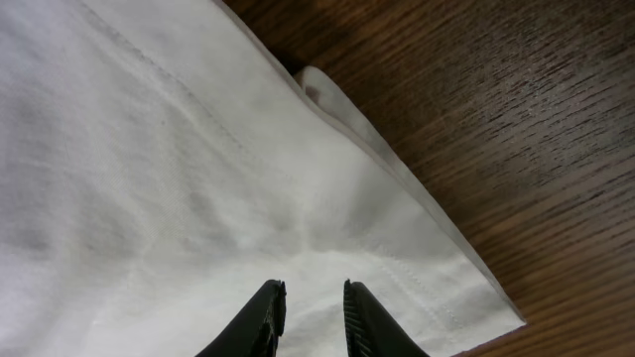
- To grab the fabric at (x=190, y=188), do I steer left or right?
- Left
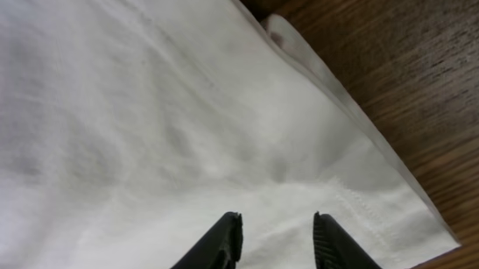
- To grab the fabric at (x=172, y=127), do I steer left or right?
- Left
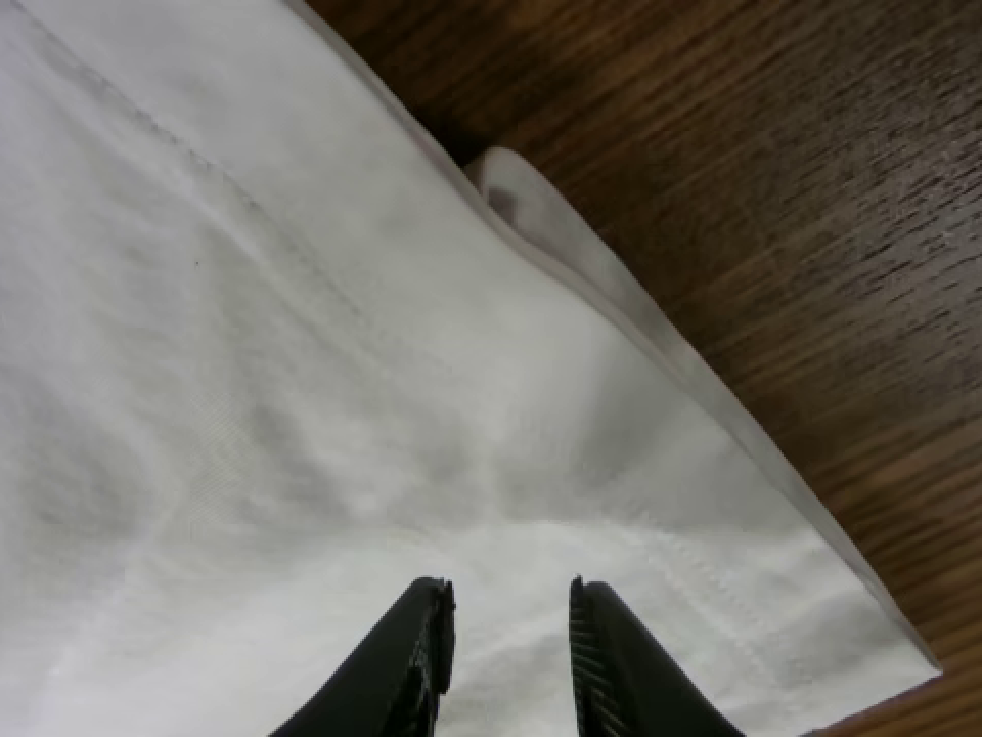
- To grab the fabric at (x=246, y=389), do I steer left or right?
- Left
